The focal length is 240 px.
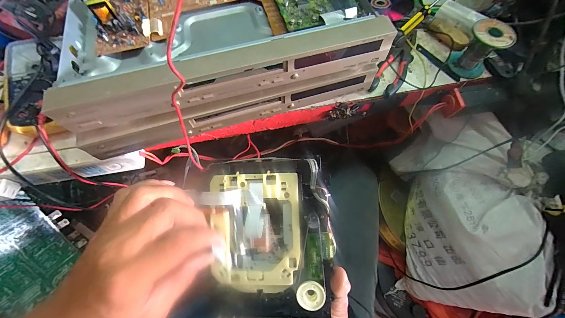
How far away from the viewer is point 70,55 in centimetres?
33.0

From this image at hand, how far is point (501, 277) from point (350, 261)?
11.03 inches

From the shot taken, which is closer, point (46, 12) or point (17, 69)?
point (17, 69)

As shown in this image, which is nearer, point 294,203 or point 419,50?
point 294,203

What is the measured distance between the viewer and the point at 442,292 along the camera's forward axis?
53.8 cm

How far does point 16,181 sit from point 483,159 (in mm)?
781

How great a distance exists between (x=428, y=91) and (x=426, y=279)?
429mm

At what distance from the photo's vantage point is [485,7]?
44.4 centimetres

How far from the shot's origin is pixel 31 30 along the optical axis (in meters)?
0.380

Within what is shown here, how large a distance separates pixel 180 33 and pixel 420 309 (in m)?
0.799

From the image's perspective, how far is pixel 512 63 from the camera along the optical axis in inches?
16.07

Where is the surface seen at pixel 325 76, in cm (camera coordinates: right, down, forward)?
(6.0, -11.4, 33.7)

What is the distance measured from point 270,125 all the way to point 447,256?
1.503ft

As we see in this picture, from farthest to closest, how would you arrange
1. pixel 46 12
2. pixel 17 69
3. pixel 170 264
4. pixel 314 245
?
1. pixel 46 12
2. pixel 17 69
3. pixel 314 245
4. pixel 170 264

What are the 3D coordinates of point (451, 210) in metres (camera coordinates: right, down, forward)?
(0.330, 0.100, 0.474)

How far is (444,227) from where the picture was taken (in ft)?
1.624

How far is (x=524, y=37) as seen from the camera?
0.399 meters

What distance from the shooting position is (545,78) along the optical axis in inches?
15.91

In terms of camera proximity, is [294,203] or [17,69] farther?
[17,69]

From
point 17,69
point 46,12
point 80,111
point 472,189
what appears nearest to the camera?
point 80,111

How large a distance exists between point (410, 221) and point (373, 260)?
164 millimetres

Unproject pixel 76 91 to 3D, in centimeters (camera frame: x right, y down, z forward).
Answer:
(-23.6, -7.7, 27.8)

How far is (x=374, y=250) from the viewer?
1.639 ft
